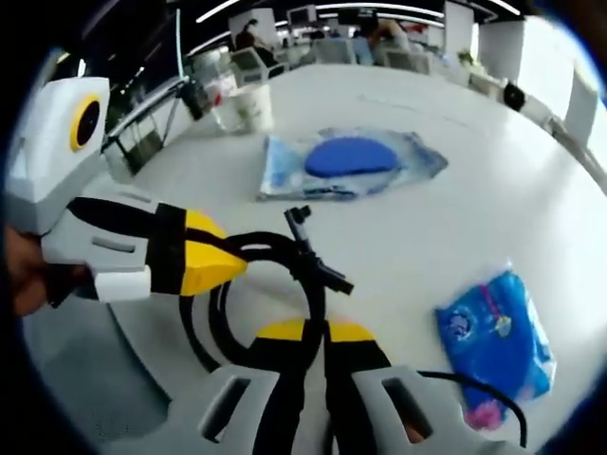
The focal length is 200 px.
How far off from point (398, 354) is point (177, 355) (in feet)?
0.59

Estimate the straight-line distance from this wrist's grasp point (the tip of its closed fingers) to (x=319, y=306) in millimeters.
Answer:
14

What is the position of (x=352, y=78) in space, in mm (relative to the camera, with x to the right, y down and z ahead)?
(130, -511, 521)

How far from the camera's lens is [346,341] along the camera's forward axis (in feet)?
0.26

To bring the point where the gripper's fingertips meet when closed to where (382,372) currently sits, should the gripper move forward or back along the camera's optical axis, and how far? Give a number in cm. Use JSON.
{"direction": "back", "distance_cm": 7.3}

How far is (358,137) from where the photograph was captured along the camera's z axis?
0.804 feet

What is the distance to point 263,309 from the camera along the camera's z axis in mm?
145

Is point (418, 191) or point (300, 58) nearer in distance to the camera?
point (418, 191)

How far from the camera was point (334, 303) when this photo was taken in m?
0.14

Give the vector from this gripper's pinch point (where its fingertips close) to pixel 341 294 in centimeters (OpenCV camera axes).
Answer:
(1.0, -0.7, 1.8)

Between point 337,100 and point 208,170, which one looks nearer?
point 208,170

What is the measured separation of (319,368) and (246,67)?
8.480ft

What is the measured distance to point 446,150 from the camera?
0.24 meters

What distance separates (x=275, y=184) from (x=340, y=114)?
0.723 ft

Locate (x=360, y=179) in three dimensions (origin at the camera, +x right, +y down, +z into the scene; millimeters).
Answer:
(51, -55, 208)

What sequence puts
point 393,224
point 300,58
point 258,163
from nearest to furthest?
point 393,224
point 258,163
point 300,58

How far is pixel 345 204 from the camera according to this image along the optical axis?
19.5 cm

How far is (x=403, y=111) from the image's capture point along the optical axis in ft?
1.06

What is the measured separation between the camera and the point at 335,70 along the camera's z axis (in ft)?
2.07

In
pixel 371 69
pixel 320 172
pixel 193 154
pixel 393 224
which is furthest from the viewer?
pixel 371 69

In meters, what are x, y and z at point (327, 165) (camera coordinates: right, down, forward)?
(0.016, -0.074, 0.218)

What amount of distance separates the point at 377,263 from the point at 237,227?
0.14 m

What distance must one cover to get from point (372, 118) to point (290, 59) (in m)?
3.00

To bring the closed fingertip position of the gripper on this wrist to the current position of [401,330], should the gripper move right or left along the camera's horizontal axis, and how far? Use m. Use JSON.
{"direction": "right", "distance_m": 0.052}

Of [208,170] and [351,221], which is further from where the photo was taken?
[208,170]

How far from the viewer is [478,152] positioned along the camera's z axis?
235 mm

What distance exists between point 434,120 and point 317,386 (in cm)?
44.4
